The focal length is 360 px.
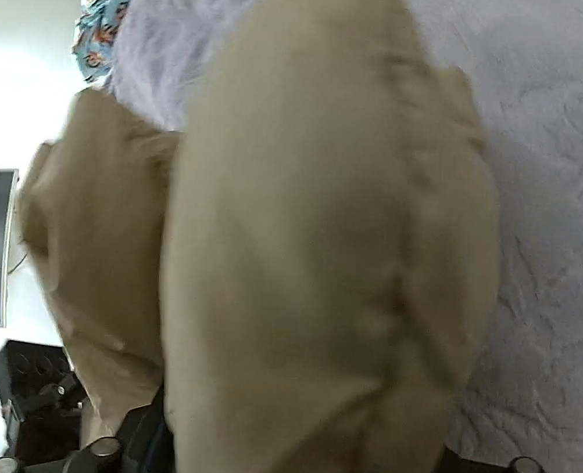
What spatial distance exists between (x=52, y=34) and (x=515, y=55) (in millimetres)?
2546

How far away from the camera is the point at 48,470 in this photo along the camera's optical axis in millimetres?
60

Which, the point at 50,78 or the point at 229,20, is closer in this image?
the point at 229,20

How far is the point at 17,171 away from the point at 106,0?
944 millimetres

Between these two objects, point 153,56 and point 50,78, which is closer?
point 153,56

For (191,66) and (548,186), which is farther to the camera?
(191,66)

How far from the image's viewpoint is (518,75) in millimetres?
89

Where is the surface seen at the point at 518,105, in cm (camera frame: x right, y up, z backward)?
(7.0, 4.3, -9.0)

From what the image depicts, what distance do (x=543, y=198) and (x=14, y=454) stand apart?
1.032 ft

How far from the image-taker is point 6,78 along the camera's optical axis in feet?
4.528

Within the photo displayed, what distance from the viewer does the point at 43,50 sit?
62.01 inches

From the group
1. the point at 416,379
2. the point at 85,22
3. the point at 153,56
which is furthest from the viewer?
the point at 85,22

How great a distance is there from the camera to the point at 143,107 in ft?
1.483

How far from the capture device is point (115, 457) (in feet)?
0.211

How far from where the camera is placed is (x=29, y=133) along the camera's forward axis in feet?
4.655

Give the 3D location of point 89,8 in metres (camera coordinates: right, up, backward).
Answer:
(-0.593, 0.745, -0.818)

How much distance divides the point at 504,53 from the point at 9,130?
78.69 inches

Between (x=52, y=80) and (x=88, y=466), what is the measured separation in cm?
221.9

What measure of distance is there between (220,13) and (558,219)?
13.79 inches

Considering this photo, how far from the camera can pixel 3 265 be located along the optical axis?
1152 mm

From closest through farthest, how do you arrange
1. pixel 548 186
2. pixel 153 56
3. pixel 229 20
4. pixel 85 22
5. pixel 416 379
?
pixel 416 379 < pixel 548 186 < pixel 229 20 < pixel 153 56 < pixel 85 22

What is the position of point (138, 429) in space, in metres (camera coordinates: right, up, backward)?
(-0.039, -0.049, -0.076)

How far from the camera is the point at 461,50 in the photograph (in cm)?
11.2
